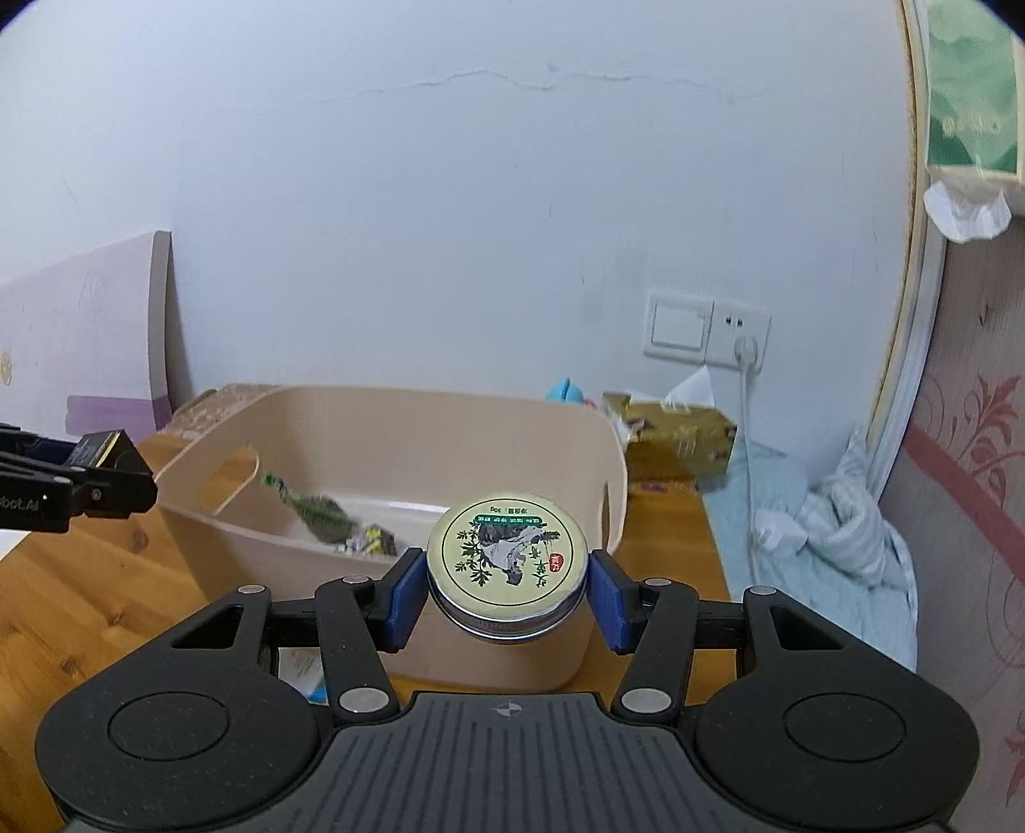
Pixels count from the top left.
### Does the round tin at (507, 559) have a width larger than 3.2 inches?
No.

